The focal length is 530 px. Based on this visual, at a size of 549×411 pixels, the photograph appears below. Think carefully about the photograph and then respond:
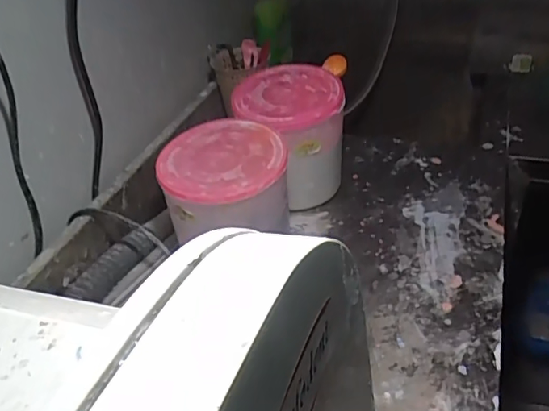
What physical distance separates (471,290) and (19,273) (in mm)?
527

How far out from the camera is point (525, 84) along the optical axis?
1.01 meters

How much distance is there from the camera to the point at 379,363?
0.58m

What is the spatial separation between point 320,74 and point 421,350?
0.41m

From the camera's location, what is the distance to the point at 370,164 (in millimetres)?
880

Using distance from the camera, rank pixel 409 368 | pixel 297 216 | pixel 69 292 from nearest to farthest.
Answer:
1. pixel 409 368
2. pixel 69 292
3. pixel 297 216

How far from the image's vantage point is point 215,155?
65.4 centimetres

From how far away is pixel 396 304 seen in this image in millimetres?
646

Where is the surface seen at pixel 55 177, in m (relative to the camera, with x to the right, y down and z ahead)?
(-0.266, -0.034, 0.658)

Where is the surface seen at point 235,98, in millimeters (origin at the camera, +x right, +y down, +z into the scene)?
(-56, -155, 776)

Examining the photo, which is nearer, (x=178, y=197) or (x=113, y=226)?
(x=178, y=197)

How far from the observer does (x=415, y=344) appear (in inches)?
23.43

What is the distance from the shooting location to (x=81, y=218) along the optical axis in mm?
673

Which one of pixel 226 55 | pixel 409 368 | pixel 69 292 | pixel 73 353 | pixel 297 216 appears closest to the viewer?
pixel 73 353

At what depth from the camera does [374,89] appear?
1.26 meters

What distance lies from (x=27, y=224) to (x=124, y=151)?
0.29 m

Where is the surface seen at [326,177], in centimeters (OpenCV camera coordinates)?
(7.7, -4.1, 78.4)

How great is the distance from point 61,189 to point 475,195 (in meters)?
0.57

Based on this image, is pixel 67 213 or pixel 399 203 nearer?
pixel 67 213

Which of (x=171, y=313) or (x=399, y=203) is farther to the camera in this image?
(x=399, y=203)

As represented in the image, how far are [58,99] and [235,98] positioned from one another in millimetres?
240

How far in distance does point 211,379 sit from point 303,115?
0.59 m

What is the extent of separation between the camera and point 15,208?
60.7cm
